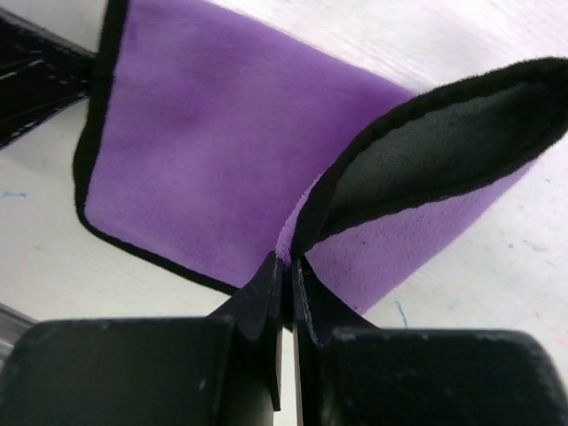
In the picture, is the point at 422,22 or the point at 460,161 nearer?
the point at 460,161

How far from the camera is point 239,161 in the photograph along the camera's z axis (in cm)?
19.7

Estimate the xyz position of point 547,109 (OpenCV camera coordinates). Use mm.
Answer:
(106, -45, 143)

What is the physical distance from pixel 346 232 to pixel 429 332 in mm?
152

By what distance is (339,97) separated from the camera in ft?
0.613

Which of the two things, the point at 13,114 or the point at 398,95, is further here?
the point at 398,95

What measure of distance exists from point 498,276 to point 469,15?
149 millimetres

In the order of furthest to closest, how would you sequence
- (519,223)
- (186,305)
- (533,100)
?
(186,305) > (519,223) > (533,100)

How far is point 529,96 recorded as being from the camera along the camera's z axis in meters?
0.141

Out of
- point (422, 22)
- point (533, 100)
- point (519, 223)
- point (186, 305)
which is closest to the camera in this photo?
point (533, 100)

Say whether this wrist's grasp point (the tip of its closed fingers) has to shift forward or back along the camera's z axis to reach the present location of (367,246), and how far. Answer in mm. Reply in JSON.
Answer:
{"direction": "forward", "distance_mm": 43}

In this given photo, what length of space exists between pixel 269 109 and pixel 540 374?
6.95 inches

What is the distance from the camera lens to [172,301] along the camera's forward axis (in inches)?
9.13

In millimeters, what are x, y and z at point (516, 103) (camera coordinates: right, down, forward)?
(94, -48, 143)

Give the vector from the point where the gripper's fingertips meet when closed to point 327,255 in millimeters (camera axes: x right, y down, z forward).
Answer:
(21, 2, 37)

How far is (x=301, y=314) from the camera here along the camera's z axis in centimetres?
8.3

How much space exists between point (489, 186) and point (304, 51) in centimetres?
12.5

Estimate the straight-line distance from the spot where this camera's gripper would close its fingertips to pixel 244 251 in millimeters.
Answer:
69

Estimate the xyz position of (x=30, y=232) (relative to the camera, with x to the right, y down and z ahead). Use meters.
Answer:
(-0.168, 0.009, 0.223)

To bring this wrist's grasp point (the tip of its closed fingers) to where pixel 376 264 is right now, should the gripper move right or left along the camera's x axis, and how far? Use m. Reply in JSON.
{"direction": "right", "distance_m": 0.051}

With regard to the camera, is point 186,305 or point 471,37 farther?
point 186,305

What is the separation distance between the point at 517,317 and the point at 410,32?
0.608 ft

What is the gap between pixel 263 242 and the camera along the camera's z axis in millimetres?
211

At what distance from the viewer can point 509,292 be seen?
8.54 inches

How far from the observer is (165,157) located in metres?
0.198

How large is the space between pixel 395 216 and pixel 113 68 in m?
0.169

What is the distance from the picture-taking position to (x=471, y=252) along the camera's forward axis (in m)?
0.211
